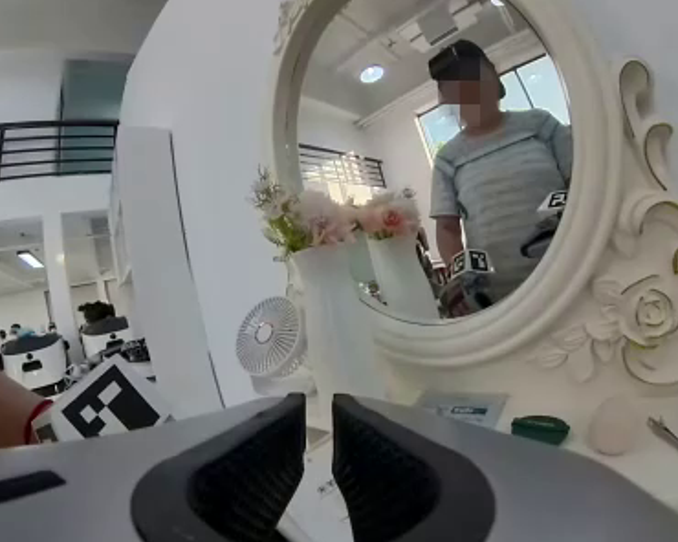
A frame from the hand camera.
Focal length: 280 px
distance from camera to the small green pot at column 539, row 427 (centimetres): 22
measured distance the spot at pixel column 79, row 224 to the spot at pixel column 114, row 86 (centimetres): 221
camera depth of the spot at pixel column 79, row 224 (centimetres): 250
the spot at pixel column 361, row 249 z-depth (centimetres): 47
